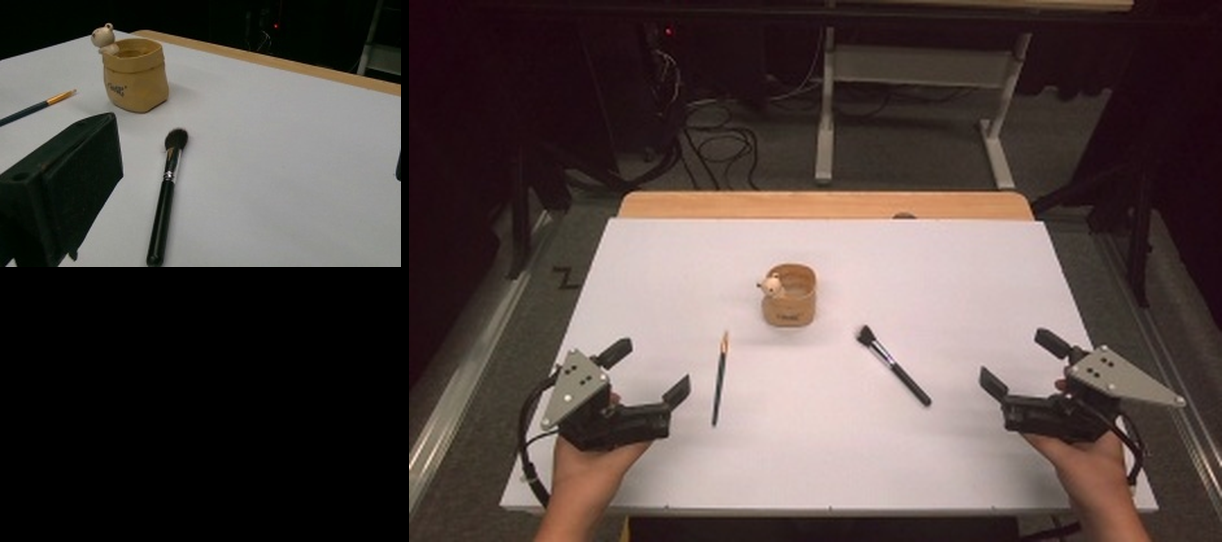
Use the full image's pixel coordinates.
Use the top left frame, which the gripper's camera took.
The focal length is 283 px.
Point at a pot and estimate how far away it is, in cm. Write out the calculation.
Position in the image: (134, 73)
Endpoints: (104, 78), (165, 73)
Size in the image = √((165 - 104)² + (78 - 73)²) = 61 px
Actual size ≈ 7.6 cm
Distance = focal length · actual size / size in the image = 283 · 7.6 / 61 = 35.3 cm
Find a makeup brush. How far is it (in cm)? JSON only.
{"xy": [167, 195], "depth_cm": 23.2}
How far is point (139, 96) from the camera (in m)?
0.350
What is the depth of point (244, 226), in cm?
21.9
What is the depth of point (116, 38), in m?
0.634
